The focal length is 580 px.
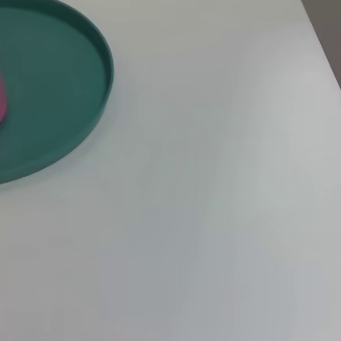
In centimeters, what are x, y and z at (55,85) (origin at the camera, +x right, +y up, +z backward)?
(-9.6, 7.1, -50.3)

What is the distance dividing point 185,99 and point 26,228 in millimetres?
171

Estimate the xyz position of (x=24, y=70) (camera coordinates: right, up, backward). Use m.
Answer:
(-0.124, 0.085, -0.516)

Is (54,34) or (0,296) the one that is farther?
(54,34)

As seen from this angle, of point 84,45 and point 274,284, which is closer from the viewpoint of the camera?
point 274,284

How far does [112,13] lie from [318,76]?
0.209 metres

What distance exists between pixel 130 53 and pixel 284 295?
27.6 cm

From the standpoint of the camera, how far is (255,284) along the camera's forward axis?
0.370m

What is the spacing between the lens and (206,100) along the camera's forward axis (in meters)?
0.491

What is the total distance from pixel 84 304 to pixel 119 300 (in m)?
0.022

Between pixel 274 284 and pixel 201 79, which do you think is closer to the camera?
pixel 274 284

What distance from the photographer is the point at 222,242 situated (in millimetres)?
394

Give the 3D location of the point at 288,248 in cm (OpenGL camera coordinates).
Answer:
(8.0, -5.3, -38.7)

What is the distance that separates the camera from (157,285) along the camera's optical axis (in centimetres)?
37.4

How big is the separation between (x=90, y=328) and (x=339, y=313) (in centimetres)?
15.5

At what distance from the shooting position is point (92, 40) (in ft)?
1.749

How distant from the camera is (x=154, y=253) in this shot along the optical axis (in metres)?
0.391

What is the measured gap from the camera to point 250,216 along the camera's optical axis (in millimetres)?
407

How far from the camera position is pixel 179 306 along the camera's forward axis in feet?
1.194

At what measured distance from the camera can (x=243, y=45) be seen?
0.537 m

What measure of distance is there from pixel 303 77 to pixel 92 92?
182mm
